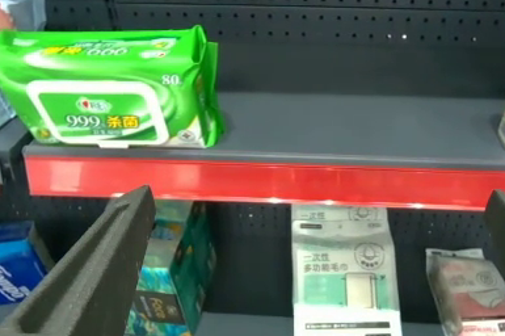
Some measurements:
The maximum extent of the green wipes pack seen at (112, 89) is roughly 18.5 centimeters.
